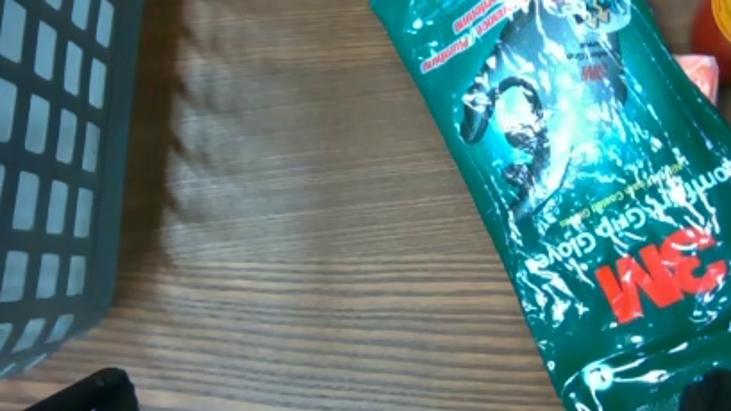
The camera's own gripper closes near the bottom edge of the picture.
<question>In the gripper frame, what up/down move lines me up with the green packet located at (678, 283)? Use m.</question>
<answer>0.084 meters down</answer>
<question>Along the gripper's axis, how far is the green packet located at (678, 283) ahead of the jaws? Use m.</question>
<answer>0.155 meters</answer>
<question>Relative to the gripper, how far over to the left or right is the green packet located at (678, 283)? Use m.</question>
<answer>0.122 meters to the right</answer>
